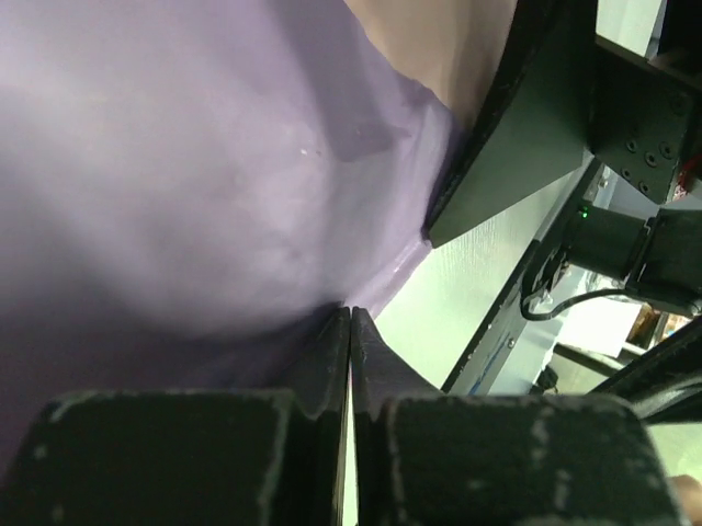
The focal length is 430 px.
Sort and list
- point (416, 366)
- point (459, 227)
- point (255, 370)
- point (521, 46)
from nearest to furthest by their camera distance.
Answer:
point (255, 370) → point (521, 46) → point (459, 227) → point (416, 366)

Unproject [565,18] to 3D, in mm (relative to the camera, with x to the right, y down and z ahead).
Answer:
(66, -75, 131)

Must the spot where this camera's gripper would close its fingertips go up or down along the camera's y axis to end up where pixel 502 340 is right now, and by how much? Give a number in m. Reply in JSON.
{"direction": "down", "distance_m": 0.056}

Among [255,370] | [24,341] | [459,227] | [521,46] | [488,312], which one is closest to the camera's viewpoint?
[24,341]

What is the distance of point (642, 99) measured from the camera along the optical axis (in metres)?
0.141

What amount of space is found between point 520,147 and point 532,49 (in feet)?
0.116

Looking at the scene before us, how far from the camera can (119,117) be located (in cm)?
6.9

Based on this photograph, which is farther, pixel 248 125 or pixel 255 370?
pixel 255 370

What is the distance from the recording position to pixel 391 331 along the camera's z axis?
7.59 inches

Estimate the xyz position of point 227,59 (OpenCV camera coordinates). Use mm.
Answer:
(-24, -38, 81)

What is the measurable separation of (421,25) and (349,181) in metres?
0.053

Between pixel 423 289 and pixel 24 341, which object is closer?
pixel 24 341

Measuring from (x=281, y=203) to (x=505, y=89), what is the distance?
0.097 meters

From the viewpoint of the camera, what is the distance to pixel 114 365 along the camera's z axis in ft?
0.277

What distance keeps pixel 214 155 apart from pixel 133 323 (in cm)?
3.7

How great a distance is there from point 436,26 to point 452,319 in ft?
0.565

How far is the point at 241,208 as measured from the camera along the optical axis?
0.315 ft

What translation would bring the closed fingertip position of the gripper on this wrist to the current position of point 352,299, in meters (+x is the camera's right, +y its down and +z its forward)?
(0.002, -0.004, 0.002)

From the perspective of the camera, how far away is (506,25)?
0.169 meters

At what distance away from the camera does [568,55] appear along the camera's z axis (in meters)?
0.141

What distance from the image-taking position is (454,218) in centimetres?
17.9

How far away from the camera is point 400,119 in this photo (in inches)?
5.18

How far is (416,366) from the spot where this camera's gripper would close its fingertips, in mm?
105

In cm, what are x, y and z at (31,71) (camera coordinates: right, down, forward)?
(-4.5, -2.6, 5.9)

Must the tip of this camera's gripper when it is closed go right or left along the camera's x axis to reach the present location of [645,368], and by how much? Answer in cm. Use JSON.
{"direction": "right", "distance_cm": 7.3}

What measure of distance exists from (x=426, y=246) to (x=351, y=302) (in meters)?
0.052
